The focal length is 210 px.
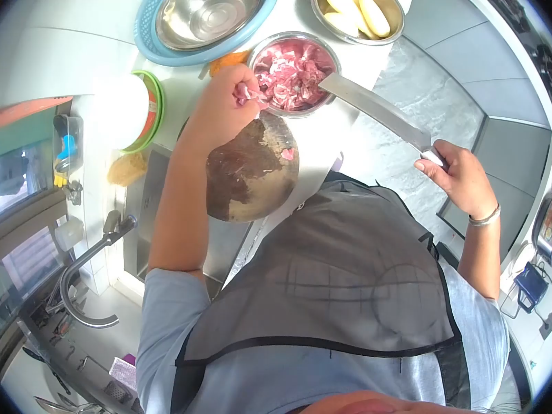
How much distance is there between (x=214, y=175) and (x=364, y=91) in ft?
1.181

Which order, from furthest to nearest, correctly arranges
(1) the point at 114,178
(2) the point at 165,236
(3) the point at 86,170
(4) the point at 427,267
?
(1) the point at 114,178
(3) the point at 86,170
(2) the point at 165,236
(4) the point at 427,267

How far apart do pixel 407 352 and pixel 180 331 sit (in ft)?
0.776

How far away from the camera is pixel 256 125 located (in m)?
0.416

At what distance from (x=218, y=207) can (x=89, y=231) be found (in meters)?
0.495

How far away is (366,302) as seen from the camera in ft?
0.557

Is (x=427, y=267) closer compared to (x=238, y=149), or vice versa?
(x=427, y=267)

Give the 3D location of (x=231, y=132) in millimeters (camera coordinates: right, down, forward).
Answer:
(-55, -93, 251)

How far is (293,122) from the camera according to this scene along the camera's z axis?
1.138m

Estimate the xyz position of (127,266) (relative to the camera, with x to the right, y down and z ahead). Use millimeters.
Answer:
(-625, 256, 712)

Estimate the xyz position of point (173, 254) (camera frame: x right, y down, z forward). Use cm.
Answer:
(-15.0, 7.0, 28.3)

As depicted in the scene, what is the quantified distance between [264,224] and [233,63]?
40.4cm

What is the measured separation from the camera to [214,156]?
0.460 metres

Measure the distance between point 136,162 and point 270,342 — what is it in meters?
0.552

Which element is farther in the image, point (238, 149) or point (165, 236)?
point (238, 149)

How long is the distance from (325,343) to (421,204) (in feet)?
4.959

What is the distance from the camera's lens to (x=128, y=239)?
26.79 inches

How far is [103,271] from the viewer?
2.137ft

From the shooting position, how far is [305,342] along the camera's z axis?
5.04 inches

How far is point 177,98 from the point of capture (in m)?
0.455

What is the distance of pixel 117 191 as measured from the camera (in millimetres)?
570

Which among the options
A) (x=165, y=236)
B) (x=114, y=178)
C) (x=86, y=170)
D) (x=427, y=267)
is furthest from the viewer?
(x=114, y=178)
